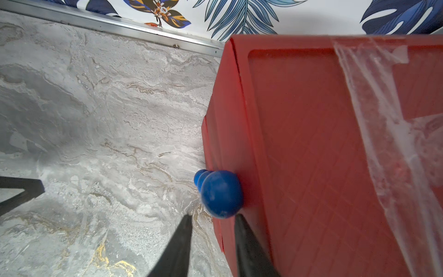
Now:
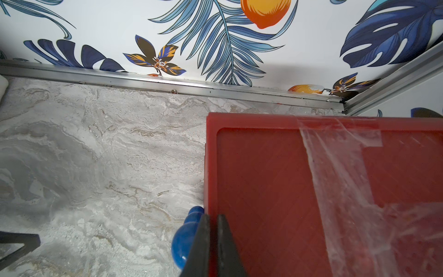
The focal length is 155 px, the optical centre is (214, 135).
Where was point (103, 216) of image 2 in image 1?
[99, 174]
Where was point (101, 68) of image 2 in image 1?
[88, 8]
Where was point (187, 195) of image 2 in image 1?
[189, 158]
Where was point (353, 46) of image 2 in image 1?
[378, 10]
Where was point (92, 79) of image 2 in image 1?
[76, 21]
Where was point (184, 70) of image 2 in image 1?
[188, 22]
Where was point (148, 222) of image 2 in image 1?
[149, 182]
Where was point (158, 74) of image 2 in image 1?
[158, 24]
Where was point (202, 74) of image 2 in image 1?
[208, 29]
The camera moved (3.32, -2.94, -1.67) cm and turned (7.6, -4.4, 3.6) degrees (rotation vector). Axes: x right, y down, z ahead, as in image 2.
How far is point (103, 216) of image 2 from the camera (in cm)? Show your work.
Same point in image 1: (99, 174)
Lens distortion: small, but non-square pixels can throw off triangulation
Depth ≈ 28.4 cm
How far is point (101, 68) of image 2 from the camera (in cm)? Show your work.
Same point in image 1: (88, 8)
Lens distortion: small, but non-square pixels can throw off triangulation
Depth ≈ 38.9 cm
